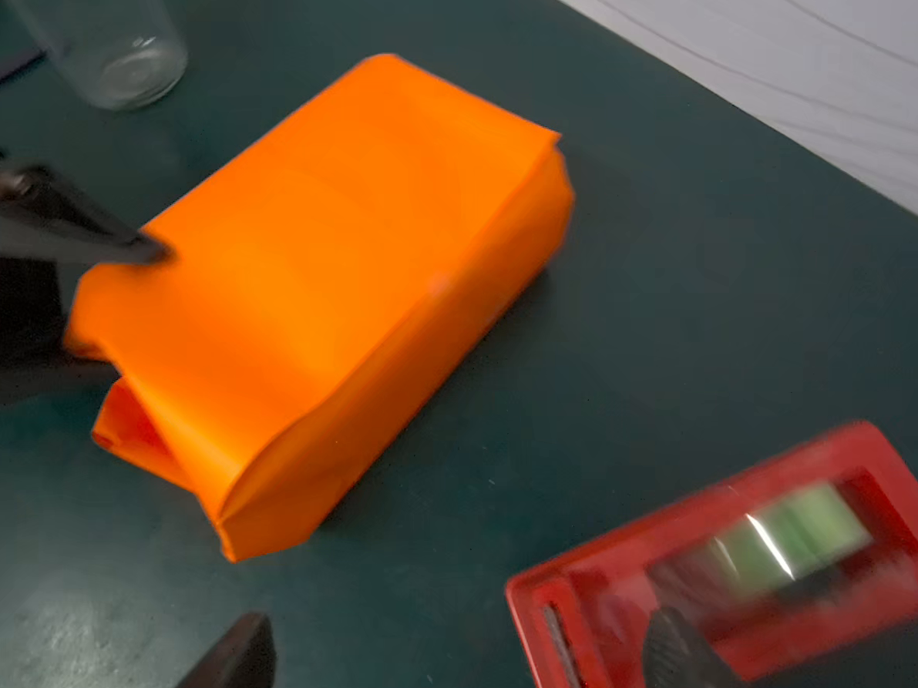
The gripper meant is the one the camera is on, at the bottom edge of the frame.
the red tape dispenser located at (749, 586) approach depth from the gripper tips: 7.0 cm
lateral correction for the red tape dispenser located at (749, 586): Right
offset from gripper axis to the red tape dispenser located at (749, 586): 11.0 cm to the right, 6.6 cm down
